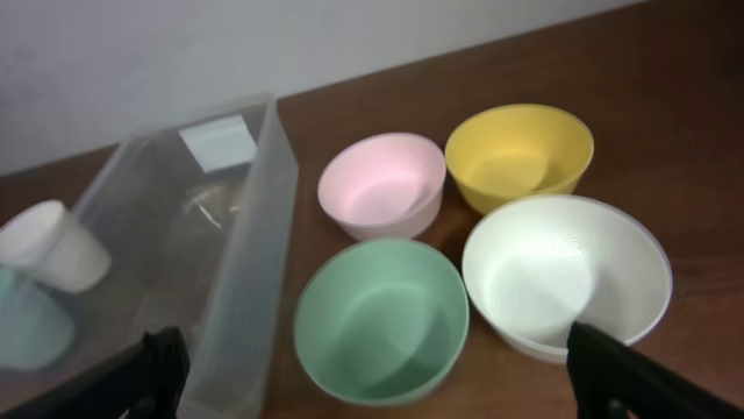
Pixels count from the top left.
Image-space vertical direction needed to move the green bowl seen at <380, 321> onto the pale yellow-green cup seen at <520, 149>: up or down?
up
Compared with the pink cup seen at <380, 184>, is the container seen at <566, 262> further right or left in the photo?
right
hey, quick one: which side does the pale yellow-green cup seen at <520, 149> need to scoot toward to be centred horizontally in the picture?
left
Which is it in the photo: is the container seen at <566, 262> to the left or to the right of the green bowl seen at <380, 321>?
right
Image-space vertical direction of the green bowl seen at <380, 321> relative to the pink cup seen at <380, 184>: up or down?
down
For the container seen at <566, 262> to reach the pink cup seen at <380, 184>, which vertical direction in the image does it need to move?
up
